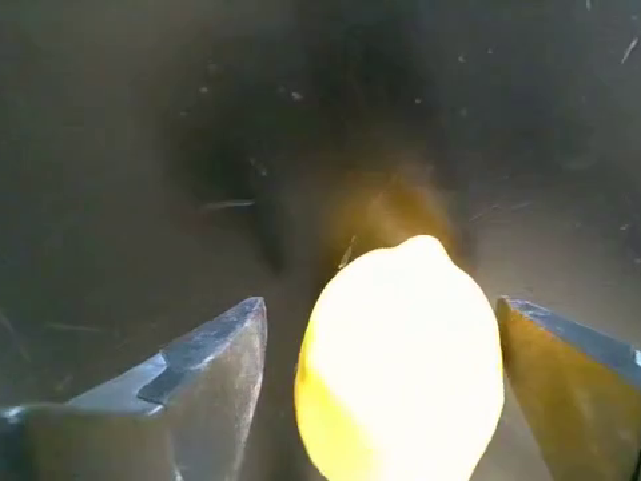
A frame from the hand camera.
**Question:** Range to the yellow lemon at <401, 354>?
a: 14.9 centimeters
b: 23.5 centimeters
c: 37.1 centimeters
d: 9.5 centimeters
**Answer:** d

**Question:** Camera-to-pixel <290, 138> range?
a: 10.8 centimeters
b: 6.4 centimeters
c: 3.8 centimeters
d: 18.2 centimeters
**Answer:** a

**Question:** Judging by depth only, is pixel <613, 409> nearer to the viewer than pixel <192, 91>?
a: Yes
b: No
**Answer:** a

**Question:** Nearer to camera: pixel <127, 392>, or pixel <423, 377>?
a: pixel <423, 377>
b: pixel <127, 392>
**Answer:** b

**Question:** What's the depth of pixel <290, 201> in this frame?
a: 3.7 centimeters
b: 20.6 centimeters
c: 6.6 centimeters
d: 11.6 centimeters
**Answer:** d

**Question:** How much distance separates the camera from pixel <498, 333>?
a: 21.0 centimeters
b: 43.7 centimeters
c: 10.1 centimeters
**Answer:** c

